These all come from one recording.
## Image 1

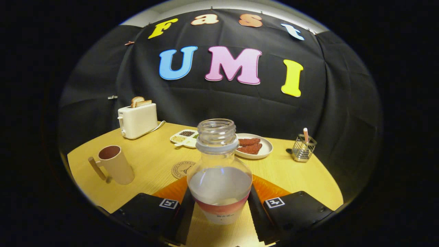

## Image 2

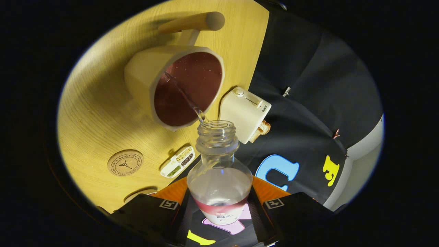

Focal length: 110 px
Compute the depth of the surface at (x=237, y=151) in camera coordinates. Approximately 66.9 cm
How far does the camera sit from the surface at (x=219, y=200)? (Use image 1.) Approximately 8.0 cm
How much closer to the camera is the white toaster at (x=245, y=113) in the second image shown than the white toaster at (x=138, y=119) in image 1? 7.4 cm
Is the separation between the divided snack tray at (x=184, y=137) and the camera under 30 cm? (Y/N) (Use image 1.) N
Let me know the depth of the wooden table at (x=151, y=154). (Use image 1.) Approximately 33.4 cm
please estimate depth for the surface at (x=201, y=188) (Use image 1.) Approximately 8.5 cm
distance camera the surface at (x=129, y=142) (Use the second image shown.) Approximately 15.1 cm
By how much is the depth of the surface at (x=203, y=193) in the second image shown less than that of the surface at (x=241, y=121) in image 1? 61.5 cm
